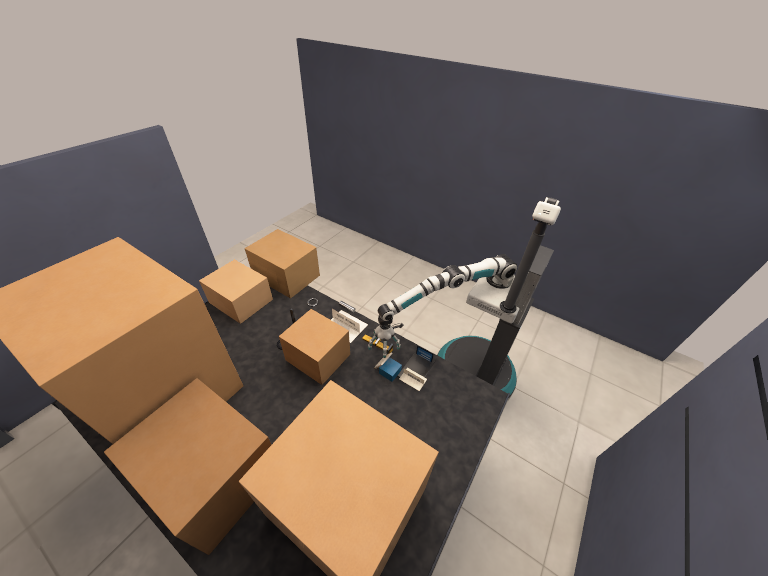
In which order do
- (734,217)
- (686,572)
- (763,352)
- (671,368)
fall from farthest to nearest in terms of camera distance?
1. (671,368)
2. (734,217)
3. (763,352)
4. (686,572)

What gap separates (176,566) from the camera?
1.801 meters

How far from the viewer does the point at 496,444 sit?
7.655 ft

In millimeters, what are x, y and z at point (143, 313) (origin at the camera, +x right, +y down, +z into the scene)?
(-872, 92, 1211)

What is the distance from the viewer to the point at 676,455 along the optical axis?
1457 millimetres

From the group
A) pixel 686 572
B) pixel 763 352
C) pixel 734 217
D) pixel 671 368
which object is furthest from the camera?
pixel 671 368

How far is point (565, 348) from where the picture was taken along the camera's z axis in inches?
116.83

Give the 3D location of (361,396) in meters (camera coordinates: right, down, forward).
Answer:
(-0.120, 0.579, 1.783)

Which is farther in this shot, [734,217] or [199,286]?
[199,286]

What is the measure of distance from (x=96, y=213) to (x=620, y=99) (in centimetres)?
345.0

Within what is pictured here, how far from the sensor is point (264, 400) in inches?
68.79

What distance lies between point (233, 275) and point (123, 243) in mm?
686

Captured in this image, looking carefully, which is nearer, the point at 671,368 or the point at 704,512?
the point at 704,512

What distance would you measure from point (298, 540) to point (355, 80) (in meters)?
3.353

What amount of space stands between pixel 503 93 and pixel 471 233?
121.0 cm

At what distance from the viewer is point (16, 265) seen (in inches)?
77.56

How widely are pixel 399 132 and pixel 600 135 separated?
161.5cm

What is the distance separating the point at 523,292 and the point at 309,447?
129.2 cm

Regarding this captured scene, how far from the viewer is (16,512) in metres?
1.952

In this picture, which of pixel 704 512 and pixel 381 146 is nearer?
pixel 704 512

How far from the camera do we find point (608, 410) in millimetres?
2549

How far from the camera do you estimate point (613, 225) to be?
252.3 centimetres

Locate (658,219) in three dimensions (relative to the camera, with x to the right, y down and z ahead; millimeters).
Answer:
(1925, -480, 2342)
